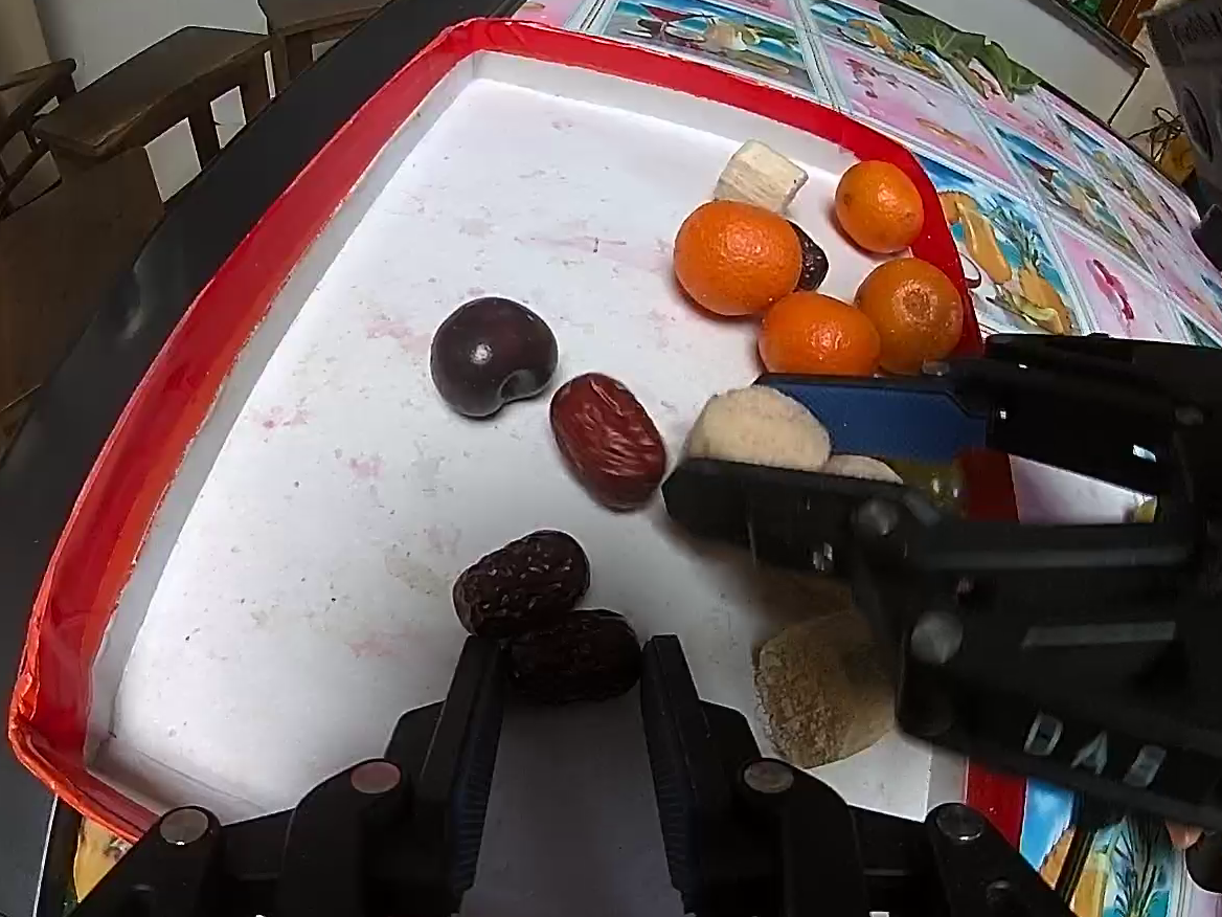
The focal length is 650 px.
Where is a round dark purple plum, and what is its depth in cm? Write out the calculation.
Pixel: (494, 348)
Edges: (433, 380), (549, 326)
Size in pixels = sqrt((549 - 433)^2 + (380 - 326)^2) = 128 px
Real size: about 3.0 cm
Distance = focal length * real size / size in pixels = 650 * 3.0 / 128 = 15.2 cm
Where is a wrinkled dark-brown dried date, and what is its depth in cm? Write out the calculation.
Pixel: (535, 579)
Edges: (458, 617), (584, 554)
Size in pixels = sqrt((584 - 458)^2 + (617 - 554)^2) = 141 px
Real size: about 2.8 cm
Distance = focal length * real size / size in pixels = 650 * 2.8 / 141 = 12.9 cm
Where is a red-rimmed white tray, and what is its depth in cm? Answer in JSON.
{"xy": [244, 607], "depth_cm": 12.7}
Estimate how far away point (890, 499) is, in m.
0.091
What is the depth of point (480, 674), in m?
0.103
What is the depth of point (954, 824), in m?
0.062
